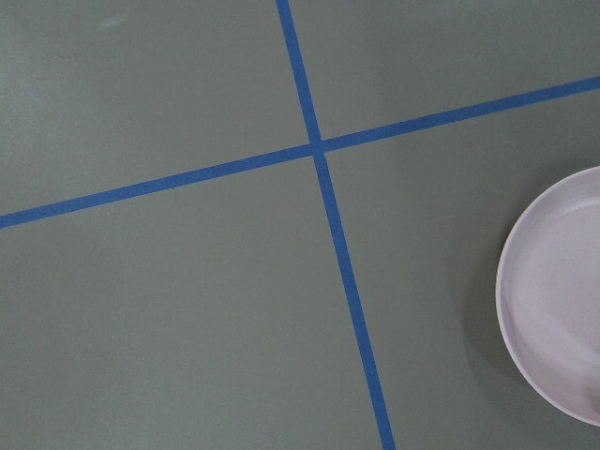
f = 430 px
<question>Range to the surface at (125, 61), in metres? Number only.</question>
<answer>0.360</answer>
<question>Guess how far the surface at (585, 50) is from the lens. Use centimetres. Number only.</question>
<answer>35.9</answer>
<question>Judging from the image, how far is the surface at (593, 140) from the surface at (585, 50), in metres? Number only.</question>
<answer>0.076</answer>
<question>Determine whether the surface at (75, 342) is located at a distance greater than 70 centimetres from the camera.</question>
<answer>No</answer>
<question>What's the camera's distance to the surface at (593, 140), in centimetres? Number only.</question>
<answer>35.6</answer>
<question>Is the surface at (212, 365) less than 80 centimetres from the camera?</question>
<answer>Yes</answer>
